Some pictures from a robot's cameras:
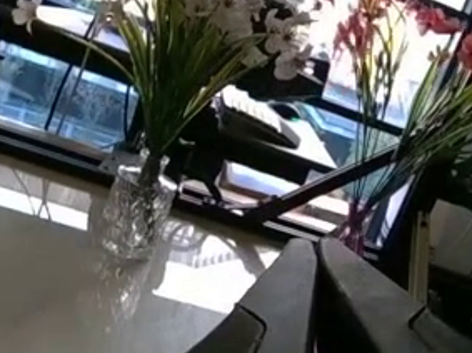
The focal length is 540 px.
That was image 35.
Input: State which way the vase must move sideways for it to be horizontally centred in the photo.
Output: right
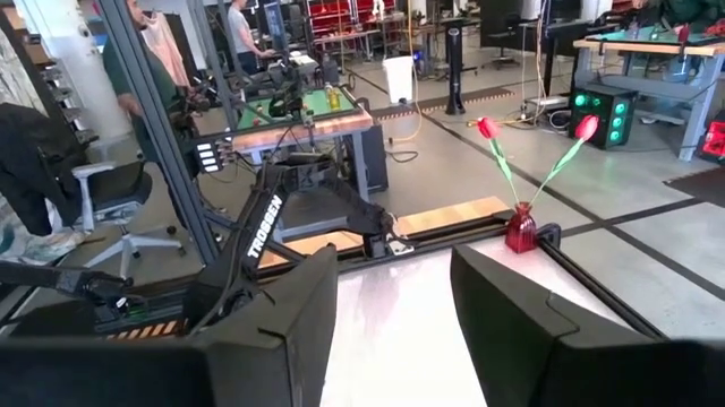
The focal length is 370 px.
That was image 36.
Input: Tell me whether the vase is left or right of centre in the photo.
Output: right
